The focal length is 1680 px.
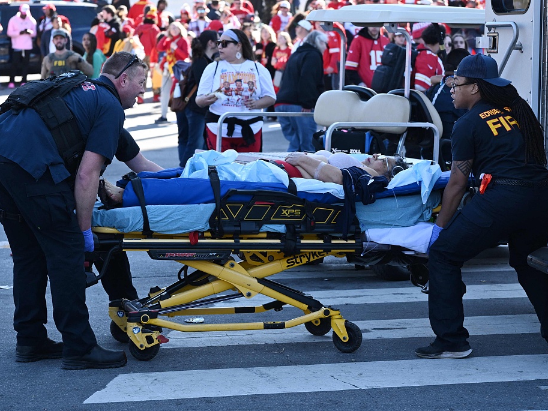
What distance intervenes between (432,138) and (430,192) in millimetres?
7185

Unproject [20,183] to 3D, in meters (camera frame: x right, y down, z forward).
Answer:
(-1.44, -0.12, 9.53)

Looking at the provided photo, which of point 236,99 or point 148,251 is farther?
point 236,99

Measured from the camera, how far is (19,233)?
10.1 m

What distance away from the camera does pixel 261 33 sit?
35938 millimetres

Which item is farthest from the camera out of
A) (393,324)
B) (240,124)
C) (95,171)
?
(240,124)

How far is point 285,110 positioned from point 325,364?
12.6 m

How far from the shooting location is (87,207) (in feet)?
31.6

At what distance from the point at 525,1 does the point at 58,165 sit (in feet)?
15.0

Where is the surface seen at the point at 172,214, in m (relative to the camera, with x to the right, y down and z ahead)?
(-0.61, 0.05, 10.07)

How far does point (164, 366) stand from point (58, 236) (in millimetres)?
1130

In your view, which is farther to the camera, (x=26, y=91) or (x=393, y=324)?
(x=393, y=324)

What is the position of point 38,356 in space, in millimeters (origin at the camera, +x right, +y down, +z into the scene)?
(-1457, 934, 10347)

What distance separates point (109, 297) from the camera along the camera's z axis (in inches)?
453

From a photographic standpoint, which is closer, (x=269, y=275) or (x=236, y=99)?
(x=269, y=275)

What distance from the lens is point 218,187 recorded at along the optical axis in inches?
403

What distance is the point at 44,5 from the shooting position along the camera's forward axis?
47325 mm

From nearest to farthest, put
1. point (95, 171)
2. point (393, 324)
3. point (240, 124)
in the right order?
1. point (95, 171)
2. point (393, 324)
3. point (240, 124)

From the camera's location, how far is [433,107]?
1793 centimetres

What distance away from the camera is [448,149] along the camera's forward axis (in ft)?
59.9

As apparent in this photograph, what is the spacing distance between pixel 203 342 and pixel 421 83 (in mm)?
9445

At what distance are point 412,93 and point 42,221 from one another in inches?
356

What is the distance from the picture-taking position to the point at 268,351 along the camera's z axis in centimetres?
1080
